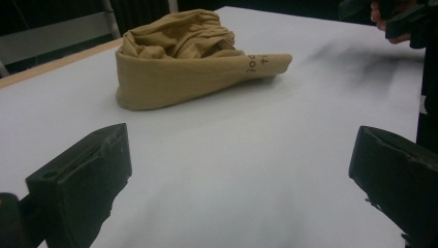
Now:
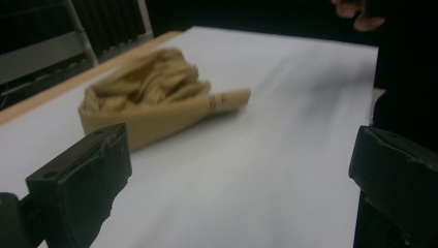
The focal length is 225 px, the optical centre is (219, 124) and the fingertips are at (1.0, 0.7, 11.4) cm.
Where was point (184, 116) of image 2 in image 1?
[221, 73]
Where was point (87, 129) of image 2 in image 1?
[121, 77]
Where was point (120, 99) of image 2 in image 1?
[158, 47]
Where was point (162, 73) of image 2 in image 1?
[199, 34]
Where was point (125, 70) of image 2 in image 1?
[164, 23]
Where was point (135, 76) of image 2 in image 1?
[173, 32]
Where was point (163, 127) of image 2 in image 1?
[199, 83]
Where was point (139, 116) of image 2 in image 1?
[177, 65]
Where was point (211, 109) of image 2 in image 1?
[249, 69]
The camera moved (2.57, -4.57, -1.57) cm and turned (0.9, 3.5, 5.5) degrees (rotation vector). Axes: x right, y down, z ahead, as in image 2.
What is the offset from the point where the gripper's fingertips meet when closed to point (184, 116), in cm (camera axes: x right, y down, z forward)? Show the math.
In image 1: (221, 73)
Lens distortion: small
Without the rotation = (221, 73) rotated by (-0.9, -3.5, -5.5) degrees = (203, 77)
Shift in y = 77 - 116 = -39 px
Pixels from centre = 77 - 124 = -47 px
Depth = (focal length * move down - pixels from centre * move ahead) / shift = (225 * (-4.57) - (-47) * (-1.57)) / (-39) = (-1028.25 - 73.79) / (-39) = -1102.04 / (-39) = 28.3 cm
Right of the camera = (x - centre x) * depth / focal length = (184 - 219) * 28.3 / 225 = -4.4 cm
Down from the camera = (y - centre y) * depth / focal length = (116 - 124) * 28.3 / 225 = -1.0 cm
Offset = (right, down, depth) - fingertips = (-4.4, -1.0, 28.3) - (1.0, 0.7, 11.4) = (-5.4, -1.7, 16.9) cm
Between the fingers? no
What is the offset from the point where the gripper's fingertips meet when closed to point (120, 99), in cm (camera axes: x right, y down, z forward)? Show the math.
In image 1: (158, 47)
Lens distortion: small
Without the rotation = (158, 47) rotated by (-0.9, -3.5, -5.5) degrees = (136, 56)
Shift in y = 56 - 99 = -43 px
Pixels from centre = 56 - 124 = -68 px
Depth = (focal length * move down - pixels from centre * move ahead) / shift = (225 * (-4.57) - (-68) * (-1.57)) / (-43) = (-1028.25 - 106.76) / (-43) = -1135.01 / (-43) = 26.4 cm
Right of the camera = (x - centre x) * depth / focal length = (120 - 219) * 26.4 / 225 = -11.6 cm
Down from the camera = (y - centre y) * depth / focal length = (99 - 124) * 26.4 / 225 = -2.9 cm
Offset = (right, down, depth) - fingertips = (-11.6, -2.9, 26.4) - (1.0, 0.7, 11.4) = (-12.6, -3.6, 15.0) cm
Between the fingers? no
